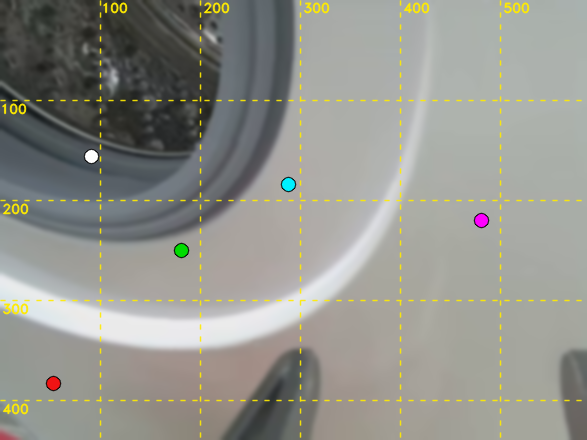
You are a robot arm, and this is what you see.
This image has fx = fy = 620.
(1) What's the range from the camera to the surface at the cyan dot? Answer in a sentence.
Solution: The surface at the cyan dot sits 0.338 m from the camera.
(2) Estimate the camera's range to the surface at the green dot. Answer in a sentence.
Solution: The scene depth at the surface at the green dot is 0.397 m.
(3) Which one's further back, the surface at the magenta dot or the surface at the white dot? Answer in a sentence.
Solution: In terms of distance to the camera, between the surface at the magenta dot and the surface at the white dot the larger belongs to the surface at the white dot.
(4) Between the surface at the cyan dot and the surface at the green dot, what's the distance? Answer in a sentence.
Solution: The distance separating the surface at the cyan dot and the surface at the green dot is roughly 0.095 m.
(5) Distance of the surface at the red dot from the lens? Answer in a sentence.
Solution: The surface at the red dot lies at roughly 0.517 m from the camera.
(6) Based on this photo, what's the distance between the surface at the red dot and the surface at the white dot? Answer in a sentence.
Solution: The surface at the red dot and the surface at the white dot are 0.185 m apart.
